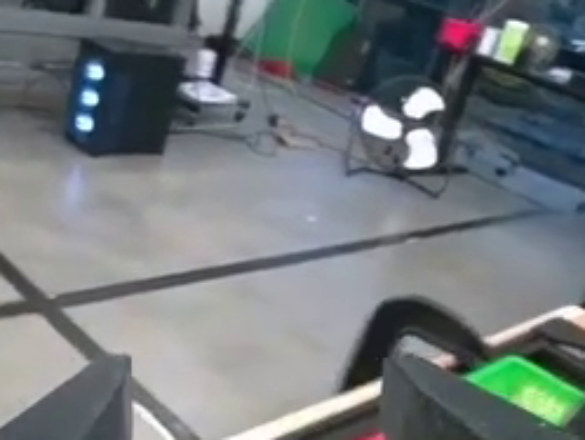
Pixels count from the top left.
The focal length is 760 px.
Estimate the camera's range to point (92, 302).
I'd estimate 227 cm.

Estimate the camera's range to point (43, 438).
I'd estimate 7 cm.

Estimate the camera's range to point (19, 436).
I'd estimate 7 cm.

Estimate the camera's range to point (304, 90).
I'd estimate 547 cm.

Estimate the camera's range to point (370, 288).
I'd estimate 301 cm.

